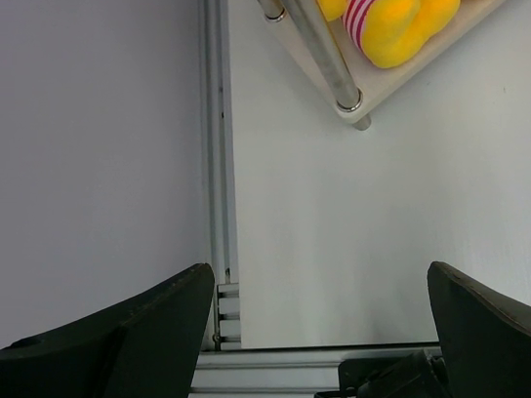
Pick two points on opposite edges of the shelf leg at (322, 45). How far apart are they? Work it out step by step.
Actual span ≈ 2.1 cm
Endpoints: (310, 52), (334, 40)
Span in the image = sqrt((334 - 310)^2 + (52 - 40)^2) = 27 px
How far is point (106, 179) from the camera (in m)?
0.416
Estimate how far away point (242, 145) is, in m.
0.530
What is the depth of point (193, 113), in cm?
58.3
